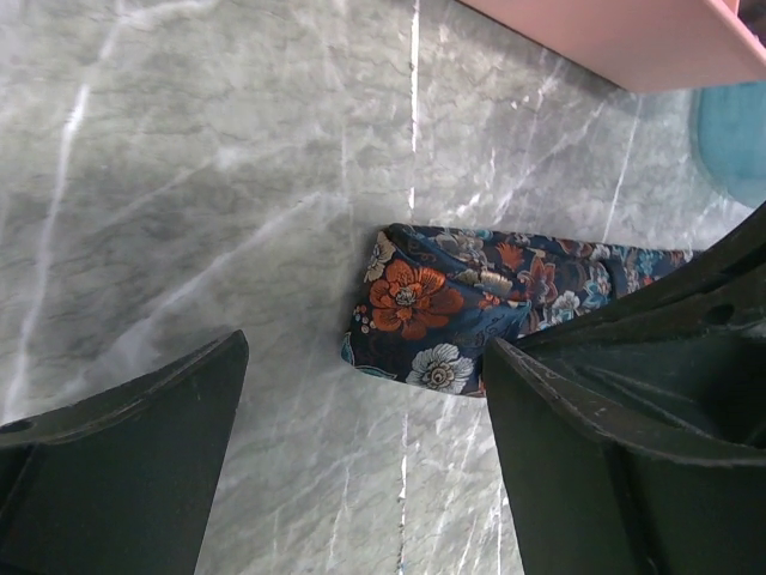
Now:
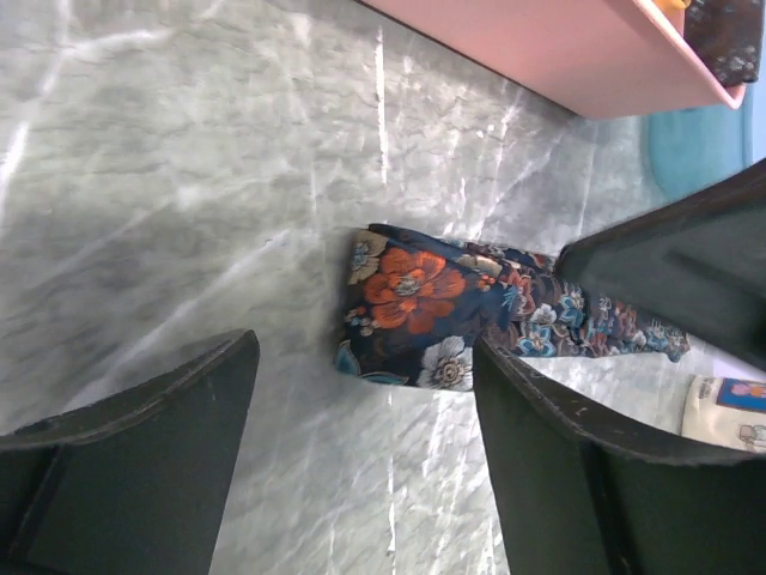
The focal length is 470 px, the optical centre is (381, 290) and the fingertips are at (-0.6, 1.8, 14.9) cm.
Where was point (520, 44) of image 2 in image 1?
[559, 15]
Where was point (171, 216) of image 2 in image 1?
[212, 175]
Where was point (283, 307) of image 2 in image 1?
[311, 265]
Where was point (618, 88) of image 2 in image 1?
[663, 61]
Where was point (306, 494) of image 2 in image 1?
[325, 437]
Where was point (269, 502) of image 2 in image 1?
[291, 441]
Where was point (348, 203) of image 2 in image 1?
[377, 169]
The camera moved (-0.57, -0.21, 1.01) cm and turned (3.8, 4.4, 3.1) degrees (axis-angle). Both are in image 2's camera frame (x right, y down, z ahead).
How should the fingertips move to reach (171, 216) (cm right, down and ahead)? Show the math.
In image 1: (212, 175)
Lens distortion: small
Corrected for the turn = (212, 175) rotated by (-3.8, -4.4, -3.1) degrees = (167, 215)
Shift in x = 167 - 171 = -4 px, too small to triangulate
Depth by eye ≈ 13.8 cm
Right of the camera = (x - centre x) · depth / focal length = (171 - 381) · 13.8 / 470 = -6.2 cm
Down from the camera = (y - centre y) · depth / focal length = (216 - 290) · 13.8 / 470 = -2.2 cm
From the fingertips = (right, down, depth) - fingertips = (-6.2, -2.2, 13.8) - (-0.6, 1.8, 14.9) = (-5.6, -4.0, -1.1) cm
Between the fingers? no
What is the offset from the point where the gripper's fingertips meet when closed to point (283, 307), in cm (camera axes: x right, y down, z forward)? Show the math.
In image 1: (311, 265)
Lens distortion: small, but there's too little parallax to triangulate reliably
Depth by eye ≈ 16.5 cm
Right of the camera = (x - centre x) · depth / focal length = (283 - 381) · 16.5 / 470 = -3.4 cm
Down from the camera = (y - centre y) · depth / focal length = (307 - 290) · 16.5 / 470 = 0.6 cm
From the fingertips = (right, down, depth) - fingertips = (-3.4, 0.6, 16.5) - (-0.6, 1.8, 14.9) = (-2.8, -1.2, 1.6) cm
Between the fingers? no
